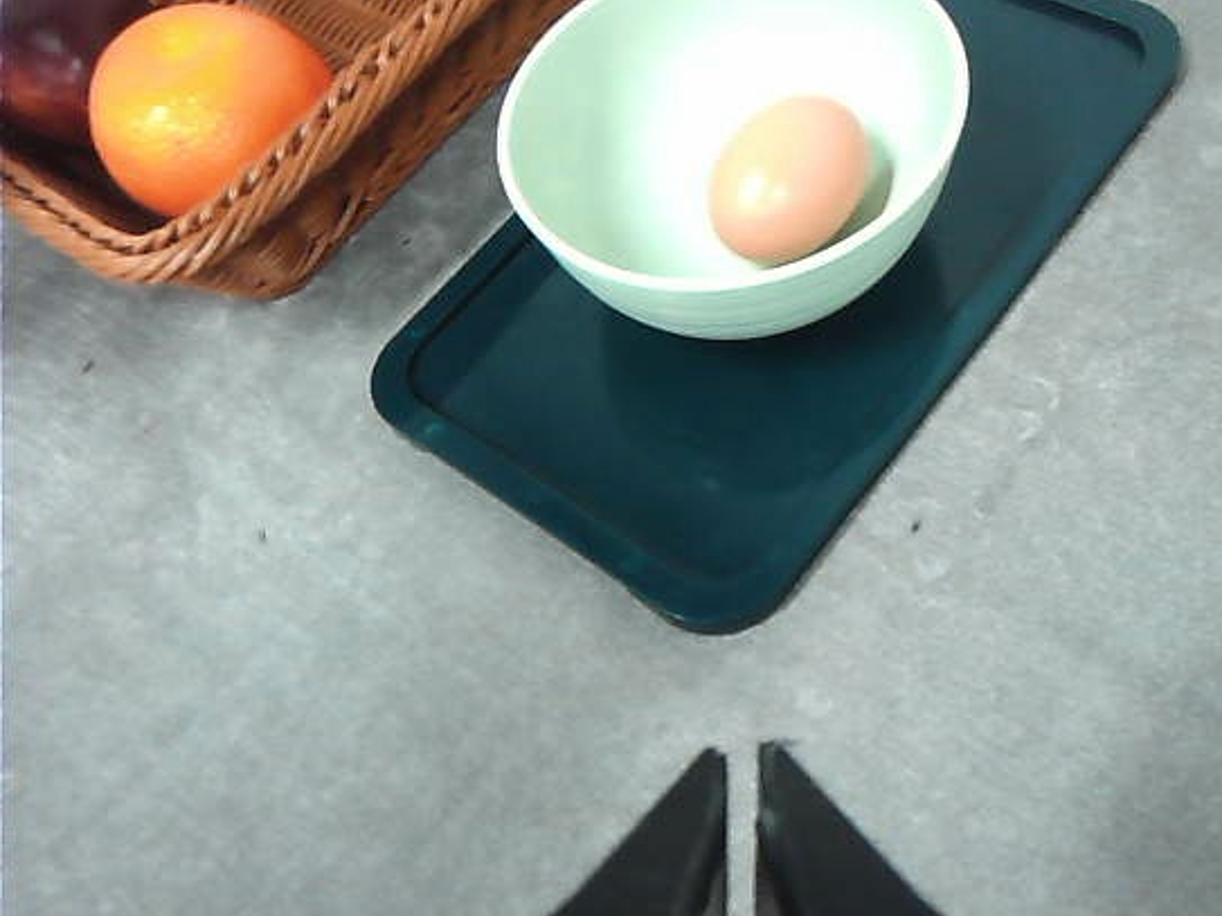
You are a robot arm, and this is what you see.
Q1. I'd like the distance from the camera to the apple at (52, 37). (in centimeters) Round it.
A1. 35 centimeters

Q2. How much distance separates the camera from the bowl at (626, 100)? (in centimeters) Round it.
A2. 32 centimeters

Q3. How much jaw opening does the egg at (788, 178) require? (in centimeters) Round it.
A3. 5 centimeters

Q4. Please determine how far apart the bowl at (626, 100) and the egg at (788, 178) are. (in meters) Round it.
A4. 0.07 meters

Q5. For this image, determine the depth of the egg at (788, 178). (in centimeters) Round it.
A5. 29 centimeters

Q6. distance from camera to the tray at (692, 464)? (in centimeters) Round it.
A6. 31 centimeters

